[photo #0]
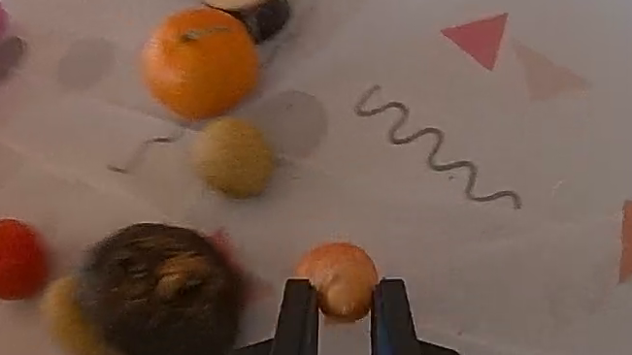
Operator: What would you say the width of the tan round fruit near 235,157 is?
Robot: Looks like 2.8cm.
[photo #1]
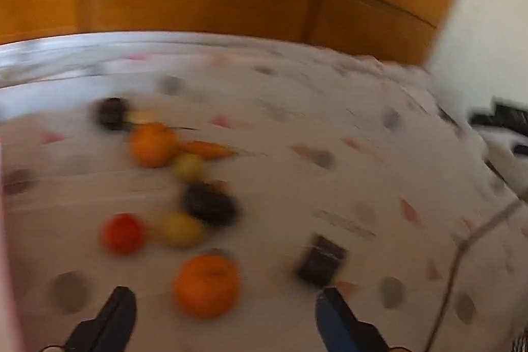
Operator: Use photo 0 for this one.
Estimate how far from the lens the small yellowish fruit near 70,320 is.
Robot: That's 16.5cm.
